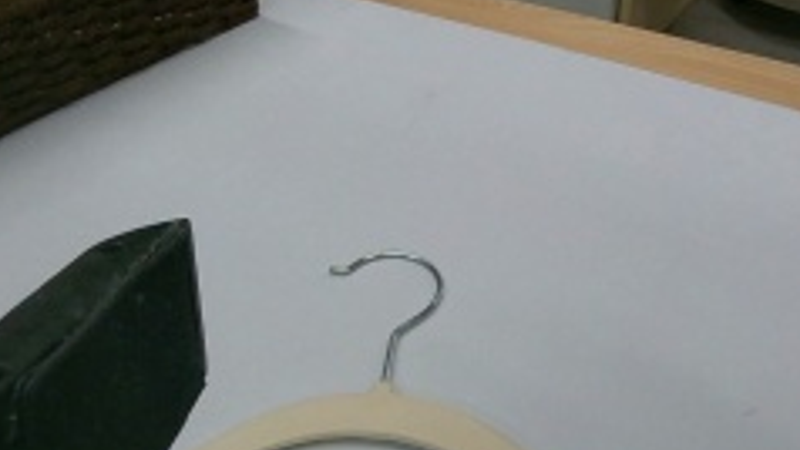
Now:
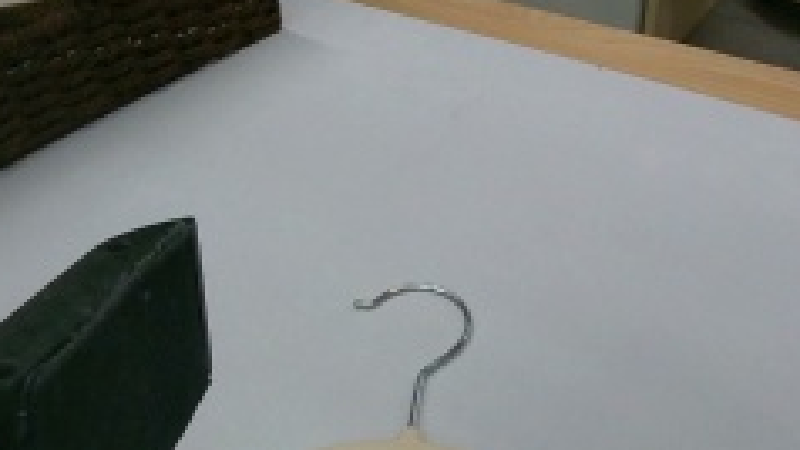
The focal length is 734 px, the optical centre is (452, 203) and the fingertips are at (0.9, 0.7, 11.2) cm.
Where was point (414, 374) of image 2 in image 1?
[387, 334]
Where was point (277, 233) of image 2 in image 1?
[254, 206]
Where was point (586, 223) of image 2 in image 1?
[556, 196]
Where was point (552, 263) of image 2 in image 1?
[522, 233]
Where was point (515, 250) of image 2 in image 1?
[487, 220]
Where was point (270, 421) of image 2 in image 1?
[248, 378]
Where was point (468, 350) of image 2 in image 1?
[441, 313]
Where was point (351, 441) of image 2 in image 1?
[326, 395]
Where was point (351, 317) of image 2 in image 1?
[327, 282]
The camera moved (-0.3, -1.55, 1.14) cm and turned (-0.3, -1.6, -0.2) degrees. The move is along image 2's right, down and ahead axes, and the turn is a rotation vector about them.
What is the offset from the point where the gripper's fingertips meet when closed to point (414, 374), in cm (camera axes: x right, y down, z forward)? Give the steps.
Same point in image 1: (387, 334)
Lens distortion: small
Without the rotation = (387, 334) rotated by (0.3, 1.6, 0.2) degrees = (407, 330)
Disparity in y = 330 − 374 = -44 px
Pixels from centre = 330 − 203 = 127 px
Depth = (focal length × move down − pixels from centre × move ahead) ÷ disparity = (734 × (-1.55) − 127 × 1.14) ÷ (-44) = (-1137.7 − 144.78) ÷ (-44) = -1282.48 ÷ (-44) = 29.1 cm
Right of the camera = (x − centre x) × depth ÷ focal length = (414 − 452) × 29.1 ÷ 734 = -1.5 cm
Down from the camera = (y − centre y) × depth ÷ focal length = (374 − 203) × 29.1 ÷ 734 = 6.8 cm
From the fingertips = (right, down, depth) − fingertips = (-1.5, 6.8, 29.1) − (0.9, 0.7, 11.2) = (-2.4, 6.1, 17.9) cm
Between the fingers? no
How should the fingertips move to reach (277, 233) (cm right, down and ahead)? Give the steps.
Same point in image 1: (254, 206)
Lens distortion: small
Without the rotation = (254, 206) rotated by (0.3, 1.6, 0.2) degrees = (276, 201)
Disparity in y = 201 − 233 = -32 px
Pixels from centre = 201 − 203 = -2 px
Depth = (focal length × move down − pixels from centre × move ahead) ÷ disparity = (734 × (-1.55) − (-2) × 1.14) ÷ (-32) = (-1137.7 − (-2.28)) ÷ (-32) = -1135.42 ÷ (-32) = 35.5 cm
Right of the camera = (x − centre x) × depth ÷ focal length = (277 − 452) × 35.5 ÷ 734 = -8.5 cm
Down from the camera = (y − centre y) × depth ÷ focal length = (233 − 203) × 35.5 ÷ 734 = 1.5 cm
From the fingertips = (right, down, depth) − fingertips = (-8.5, 1.5, 35.5) − (0.9, 0.7, 11.2) = (-9.4, 0.8, 24.3) cm
Between the fingers? no
